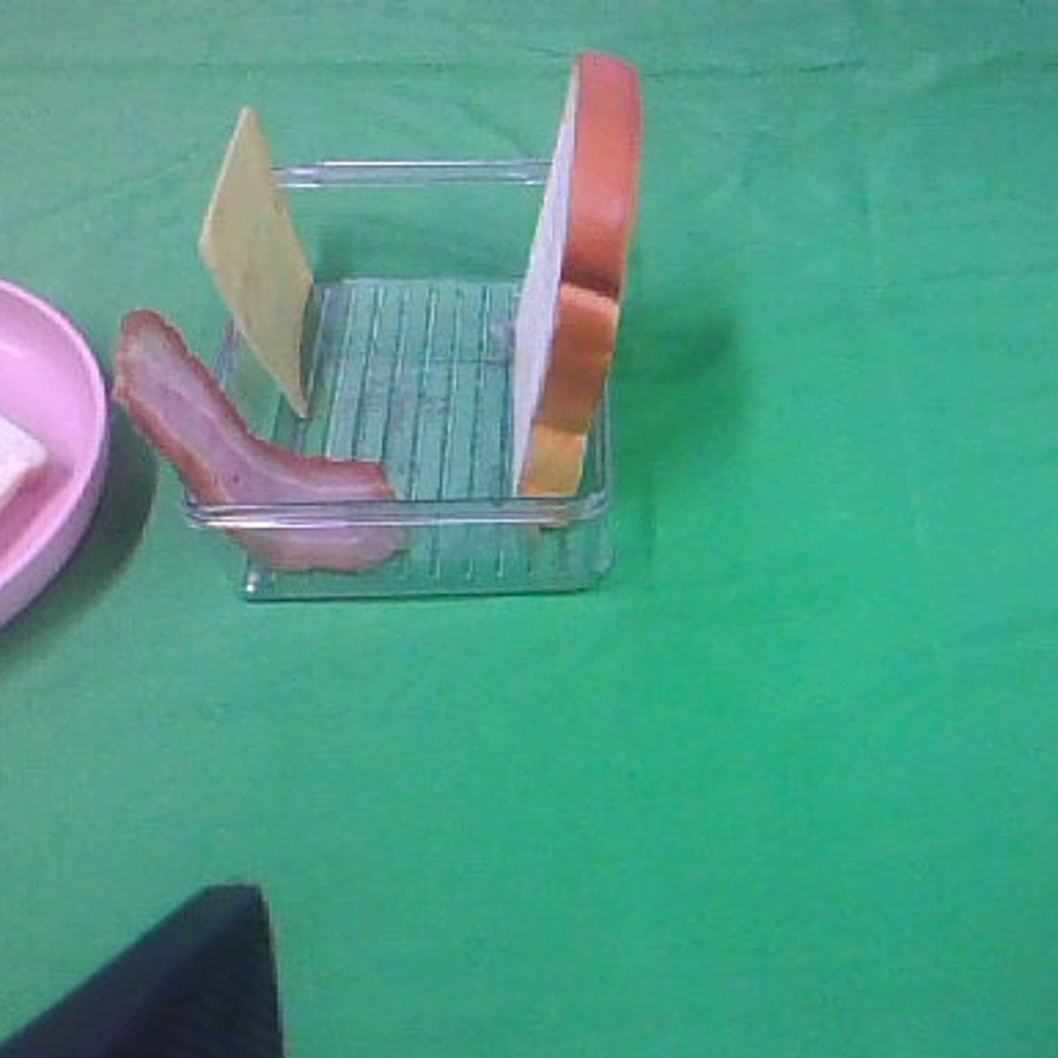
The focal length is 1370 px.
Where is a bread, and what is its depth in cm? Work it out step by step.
Position in the image: (570, 300)
Edges: (539, 493), (609, 56)
Size in pixels = √((609 − 539)² + (493 − 56)²) = 443 px
Physical size ≈ 14.0 cm
Depth = focal length × physical size / size in pixels = 1370 × 14.0 / 443 = 43.3 cm
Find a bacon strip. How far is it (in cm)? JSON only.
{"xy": [166, 391], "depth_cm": 41.9}
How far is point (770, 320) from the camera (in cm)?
55.9
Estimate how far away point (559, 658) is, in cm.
44.7
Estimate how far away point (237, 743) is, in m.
0.424
